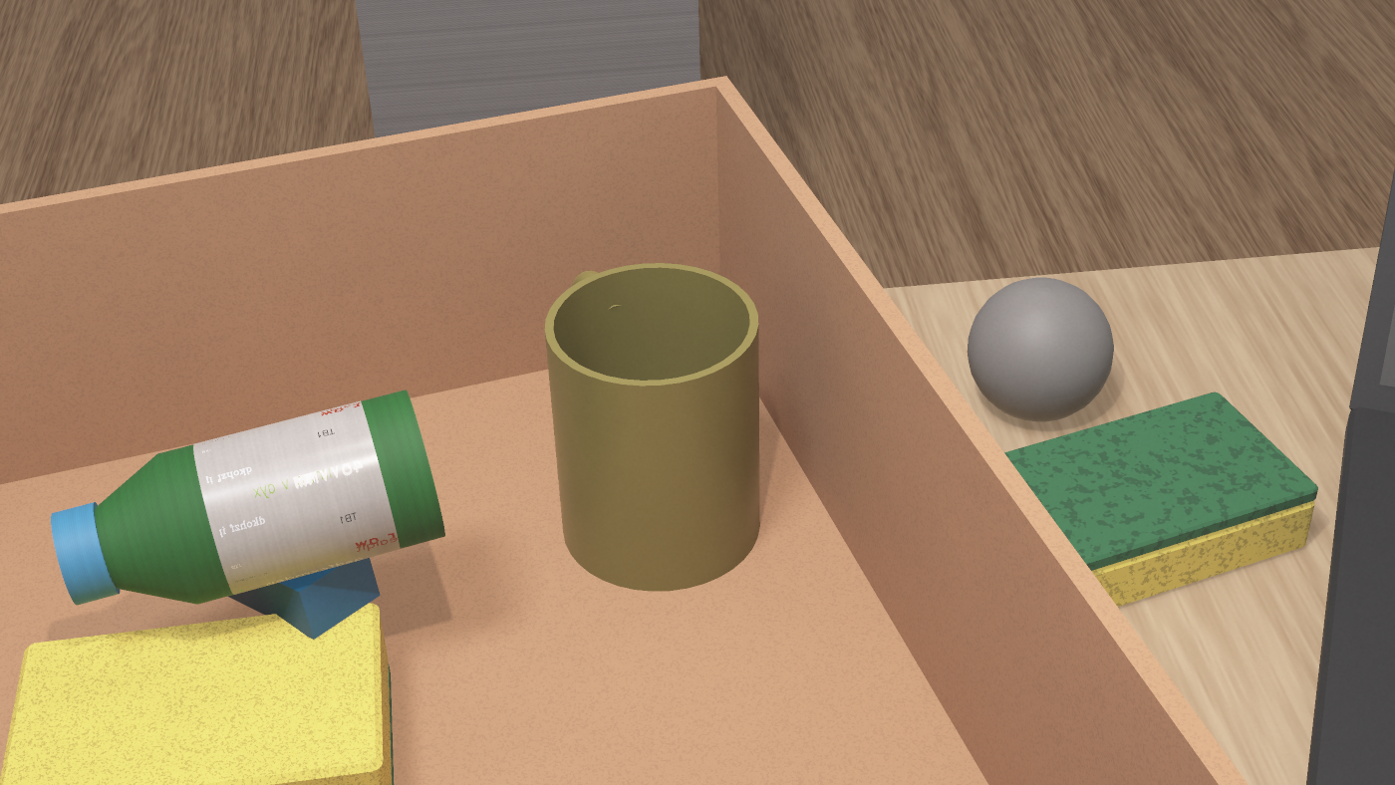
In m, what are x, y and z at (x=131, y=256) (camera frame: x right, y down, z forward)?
(-0.208, -0.050, 0.695)

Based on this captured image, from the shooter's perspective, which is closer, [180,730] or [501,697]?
[180,730]

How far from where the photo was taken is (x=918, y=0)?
8.287ft

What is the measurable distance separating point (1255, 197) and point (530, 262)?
152.8 centimetres

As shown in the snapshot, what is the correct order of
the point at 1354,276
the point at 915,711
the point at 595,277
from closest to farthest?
1. the point at 915,711
2. the point at 595,277
3. the point at 1354,276

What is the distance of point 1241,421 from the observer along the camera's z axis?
0.70m

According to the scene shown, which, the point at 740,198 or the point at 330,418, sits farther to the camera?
the point at 740,198

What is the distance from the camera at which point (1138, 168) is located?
2162 mm

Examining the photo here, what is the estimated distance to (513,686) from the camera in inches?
25.20

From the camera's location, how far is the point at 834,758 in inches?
24.05

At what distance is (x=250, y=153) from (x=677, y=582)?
5.543 feet

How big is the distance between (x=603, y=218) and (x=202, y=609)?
8.50 inches

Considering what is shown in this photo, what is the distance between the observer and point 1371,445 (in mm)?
717

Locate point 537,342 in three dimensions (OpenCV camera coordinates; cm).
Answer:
(-6.6, -2.1, 77.5)

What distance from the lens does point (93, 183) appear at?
2195 mm

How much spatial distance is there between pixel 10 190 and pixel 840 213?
0.96m

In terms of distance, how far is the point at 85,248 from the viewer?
2.256ft
